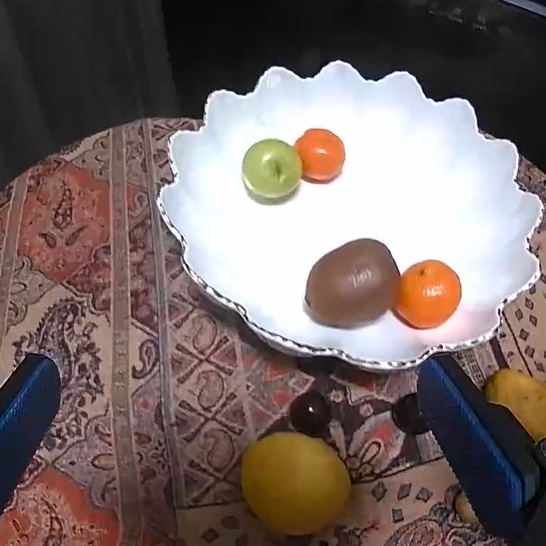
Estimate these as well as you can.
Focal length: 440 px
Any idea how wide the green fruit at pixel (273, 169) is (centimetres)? Roughly 5 cm.
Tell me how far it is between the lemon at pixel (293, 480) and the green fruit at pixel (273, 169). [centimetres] approx 23 cm
